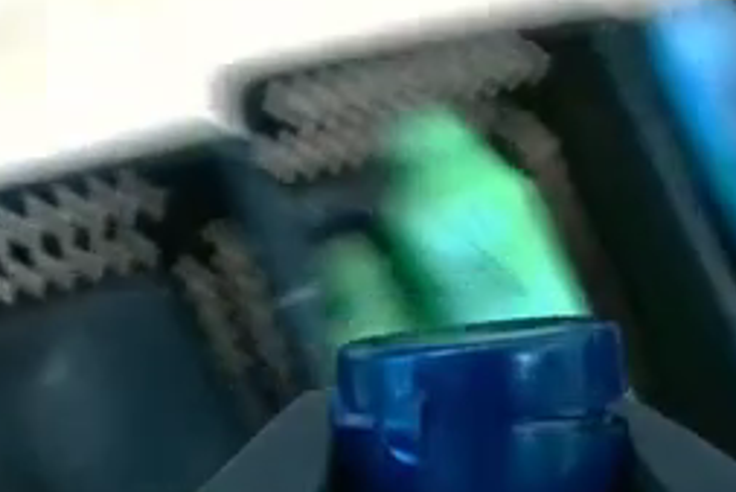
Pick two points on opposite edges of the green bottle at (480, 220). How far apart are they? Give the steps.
Physical span ~ 4.1 cm
Opposite edges: (393, 256), (536, 198)
Span in the image = sqrt((536 - 393)**2 + (256 - 198)**2) = 154 px
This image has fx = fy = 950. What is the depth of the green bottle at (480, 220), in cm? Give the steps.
Depth = focal length * physical span / span in the image = 950 * 4.1 / 154 = 25.3 cm
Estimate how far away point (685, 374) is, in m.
0.266
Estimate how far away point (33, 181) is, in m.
0.213
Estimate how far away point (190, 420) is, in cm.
25.4
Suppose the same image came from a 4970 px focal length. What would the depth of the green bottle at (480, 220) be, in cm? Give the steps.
Depth = focal length * physical span / span in the image = 4970 * 4.1 / 154 = 132.3 cm
